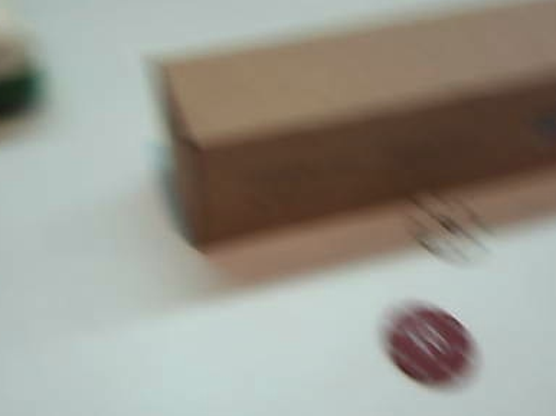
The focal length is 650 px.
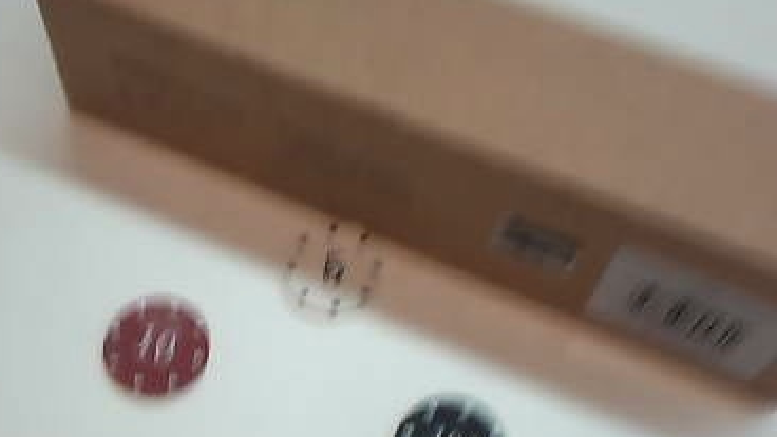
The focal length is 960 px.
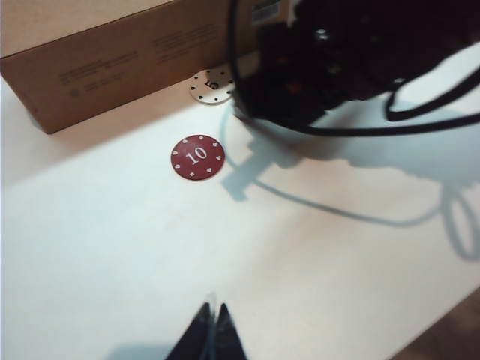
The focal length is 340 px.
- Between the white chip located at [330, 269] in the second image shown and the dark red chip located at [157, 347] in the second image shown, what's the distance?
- Around 7.1 cm.
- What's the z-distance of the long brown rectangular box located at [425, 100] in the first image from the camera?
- Around 29.9 cm.
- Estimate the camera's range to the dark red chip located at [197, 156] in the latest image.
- Around 24.5 cm.
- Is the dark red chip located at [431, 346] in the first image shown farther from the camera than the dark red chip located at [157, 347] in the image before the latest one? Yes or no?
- No.
